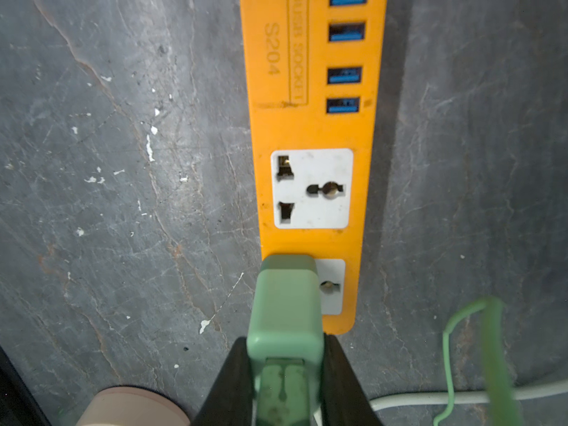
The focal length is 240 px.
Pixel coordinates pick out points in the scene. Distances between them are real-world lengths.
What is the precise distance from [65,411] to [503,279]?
0.40 metres

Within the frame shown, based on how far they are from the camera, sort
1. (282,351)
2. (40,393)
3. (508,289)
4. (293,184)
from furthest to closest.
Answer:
(40,393) > (508,289) > (293,184) > (282,351)

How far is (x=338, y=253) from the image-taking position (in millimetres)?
113

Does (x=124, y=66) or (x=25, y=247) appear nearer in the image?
(x=124, y=66)

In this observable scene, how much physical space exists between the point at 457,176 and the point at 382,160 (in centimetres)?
4.1

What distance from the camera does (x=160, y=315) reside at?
182mm

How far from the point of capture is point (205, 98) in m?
0.12

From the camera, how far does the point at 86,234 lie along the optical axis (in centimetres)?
15.7

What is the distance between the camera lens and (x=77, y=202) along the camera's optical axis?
148 millimetres

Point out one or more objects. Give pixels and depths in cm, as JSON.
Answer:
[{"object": "grey bench", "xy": [98, 221], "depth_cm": 15.3}, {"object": "orange power strip", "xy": [312, 125], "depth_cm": 9.2}]

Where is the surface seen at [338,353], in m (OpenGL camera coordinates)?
(0.018, -0.043, -0.078)

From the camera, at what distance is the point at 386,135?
121 millimetres

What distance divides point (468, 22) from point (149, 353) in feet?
0.93

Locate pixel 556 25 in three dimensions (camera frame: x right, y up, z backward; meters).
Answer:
(0.115, 0.074, -0.100)

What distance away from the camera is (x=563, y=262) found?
0.468ft

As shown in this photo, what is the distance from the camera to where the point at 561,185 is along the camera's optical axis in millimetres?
125

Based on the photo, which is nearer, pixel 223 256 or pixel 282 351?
pixel 282 351

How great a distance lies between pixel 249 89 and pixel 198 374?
0.714ft
